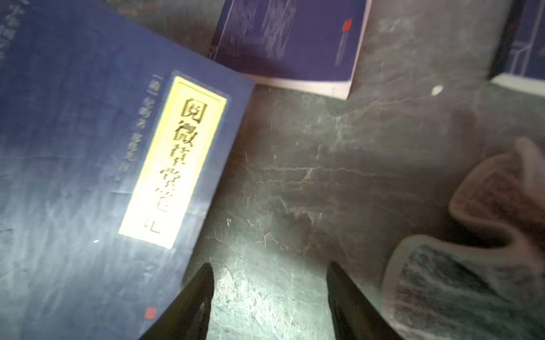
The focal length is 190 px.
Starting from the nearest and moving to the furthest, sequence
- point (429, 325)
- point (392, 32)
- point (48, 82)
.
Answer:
point (48, 82) < point (429, 325) < point (392, 32)

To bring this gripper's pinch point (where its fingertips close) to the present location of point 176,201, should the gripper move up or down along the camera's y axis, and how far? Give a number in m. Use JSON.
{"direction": "up", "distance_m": 0.031}

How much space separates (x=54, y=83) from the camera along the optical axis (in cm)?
9.8

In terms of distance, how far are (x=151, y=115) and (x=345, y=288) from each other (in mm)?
126

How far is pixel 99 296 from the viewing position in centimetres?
11.4

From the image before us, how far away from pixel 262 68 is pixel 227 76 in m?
0.06

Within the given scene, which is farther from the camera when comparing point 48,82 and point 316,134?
point 316,134

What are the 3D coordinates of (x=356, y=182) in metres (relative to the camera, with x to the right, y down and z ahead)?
(0.066, 0.011, 0.143)

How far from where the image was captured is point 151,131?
0.365 feet

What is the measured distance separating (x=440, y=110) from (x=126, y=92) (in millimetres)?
205

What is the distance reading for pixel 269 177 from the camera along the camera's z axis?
15.8 cm

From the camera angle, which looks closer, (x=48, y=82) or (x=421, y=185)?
(x=48, y=82)

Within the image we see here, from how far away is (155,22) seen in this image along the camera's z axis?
0.21 meters

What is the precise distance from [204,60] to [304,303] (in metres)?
0.17

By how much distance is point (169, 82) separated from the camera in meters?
0.11

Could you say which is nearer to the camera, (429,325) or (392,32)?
(429,325)

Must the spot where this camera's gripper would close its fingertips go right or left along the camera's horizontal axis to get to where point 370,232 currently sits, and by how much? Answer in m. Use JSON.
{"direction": "right", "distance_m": 0.071}

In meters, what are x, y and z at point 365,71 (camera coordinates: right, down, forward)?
(0.077, -0.071, 0.153)

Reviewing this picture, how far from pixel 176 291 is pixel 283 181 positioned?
10.2 cm

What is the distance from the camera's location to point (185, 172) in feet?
0.38

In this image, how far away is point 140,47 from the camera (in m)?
0.11

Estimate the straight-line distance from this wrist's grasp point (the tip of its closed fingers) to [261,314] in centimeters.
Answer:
7.2

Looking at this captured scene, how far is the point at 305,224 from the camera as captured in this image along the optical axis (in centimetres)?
14.6

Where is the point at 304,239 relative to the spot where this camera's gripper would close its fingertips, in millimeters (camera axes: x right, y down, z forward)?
(26, 0, 50)

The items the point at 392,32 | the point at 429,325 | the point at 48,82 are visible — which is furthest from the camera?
the point at 392,32

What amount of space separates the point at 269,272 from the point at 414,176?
0.409 ft

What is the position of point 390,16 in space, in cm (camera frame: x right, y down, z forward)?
(9.8, -11.4, 15.4)
